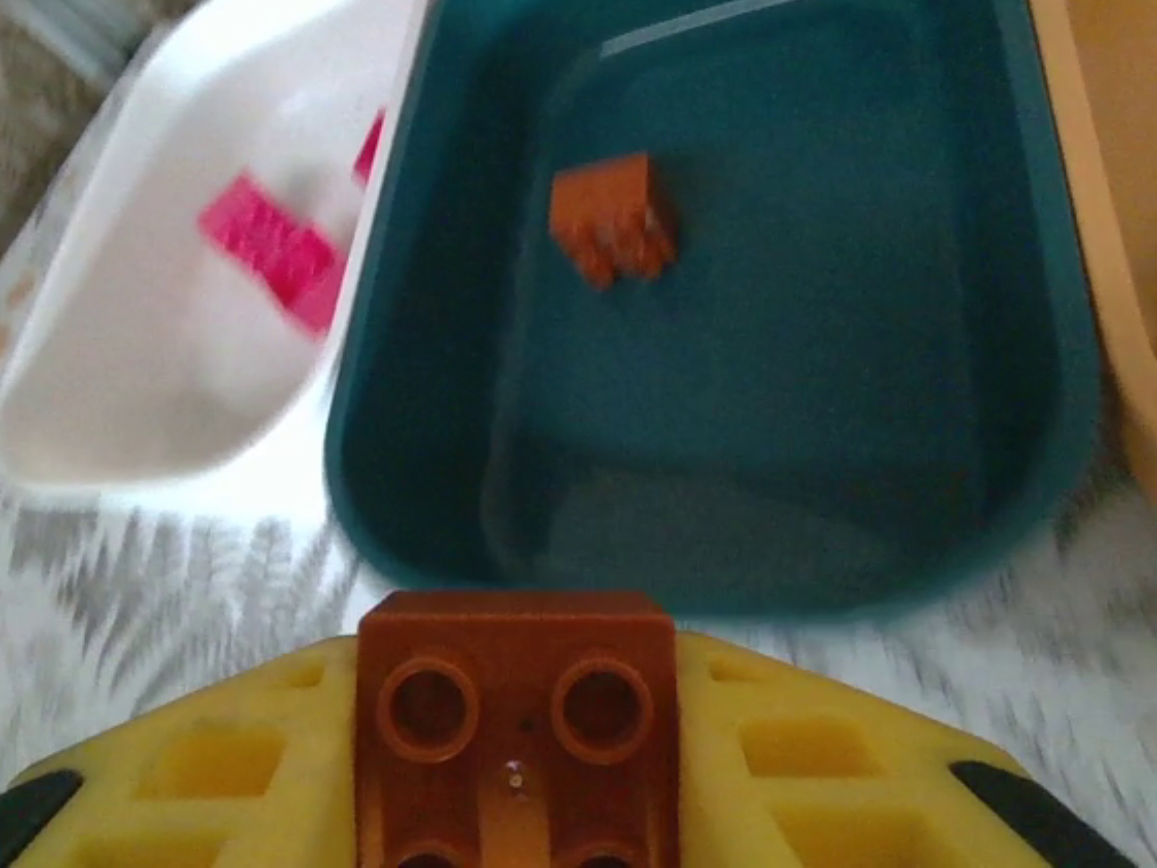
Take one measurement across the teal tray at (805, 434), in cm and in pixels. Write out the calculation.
Physical size ≈ 16.7 cm
Edge pixels: (370, 248), (1079, 248)
Apparent size = 1079 - 370 = 709 px
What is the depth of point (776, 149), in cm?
26.1
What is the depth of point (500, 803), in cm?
7.4
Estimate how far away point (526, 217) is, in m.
0.29
